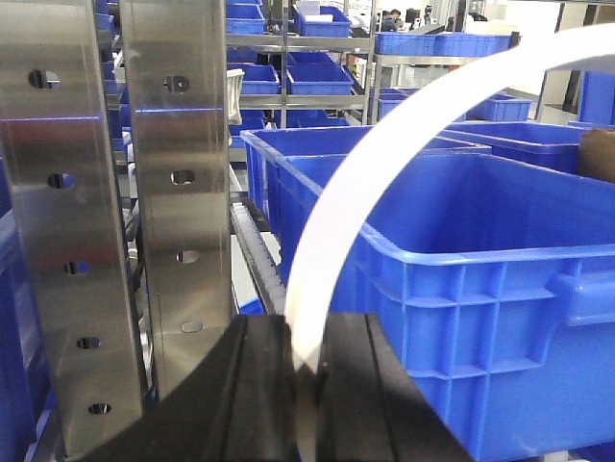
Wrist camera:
> Out of the spot at pixel 95,134 and the spot at pixel 466,415, which one is the farther away?
spot at pixel 466,415
> Estimate depth: the spot at pixel 539,394. Measure in cm.
31.1
> Which has more distance from the camera: the spot at pixel 405,252 or the spot at pixel 352,341?
spot at pixel 405,252
> depth of the spot at pixel 15,292
Measure in cm.
29.5
> What's the depth of the spot at pixel 107,436 in this frame in cm?
28.5
> Measure the straight-line distance from the spot at pixel 95,134 to the spot at pixel 352,341. Measure in cm.
17.8
> Any idea how far the spot at pixel 15,292 is from the spot at pixel 539,394 in cm?
33.7
